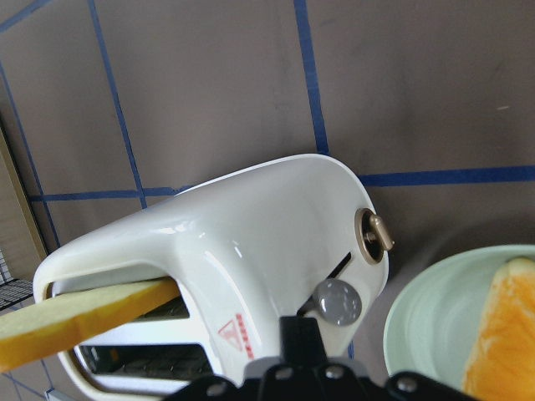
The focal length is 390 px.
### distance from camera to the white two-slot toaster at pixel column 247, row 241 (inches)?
Roughly 7 inches from the viewpoint.

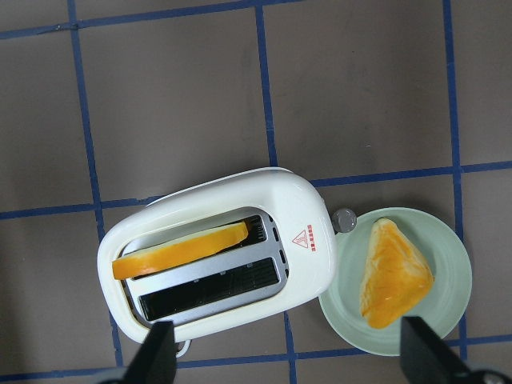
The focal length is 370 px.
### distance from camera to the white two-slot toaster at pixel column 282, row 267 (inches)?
Roughly 13 inches from the viewpoint.

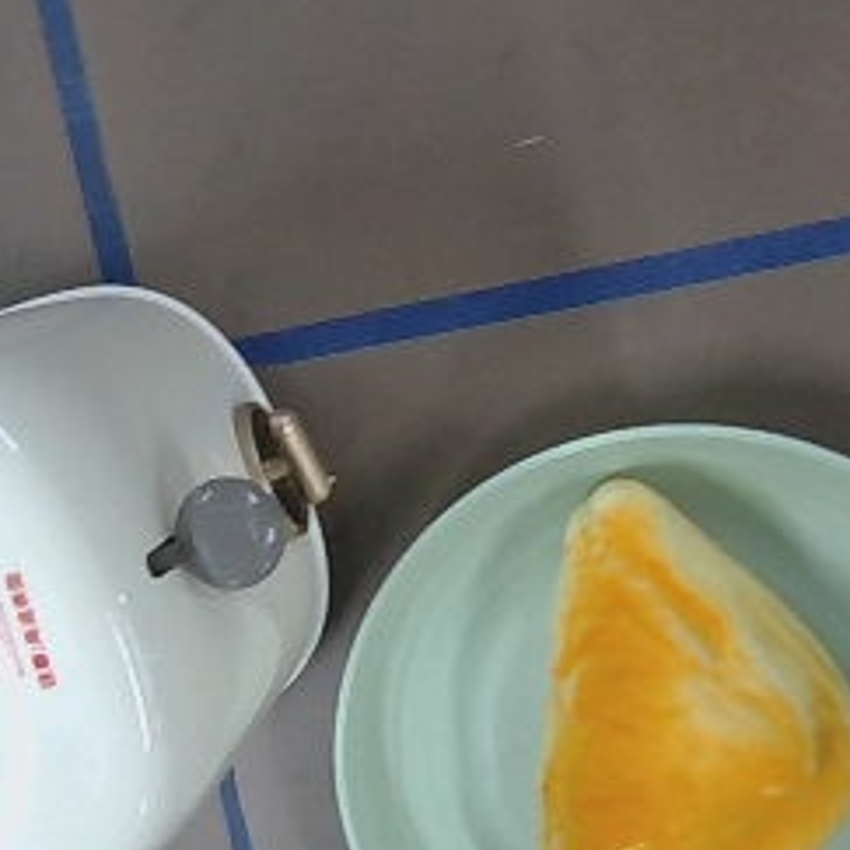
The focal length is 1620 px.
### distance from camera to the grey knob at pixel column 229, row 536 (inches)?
Roughly 13 inches from the viewpoint.

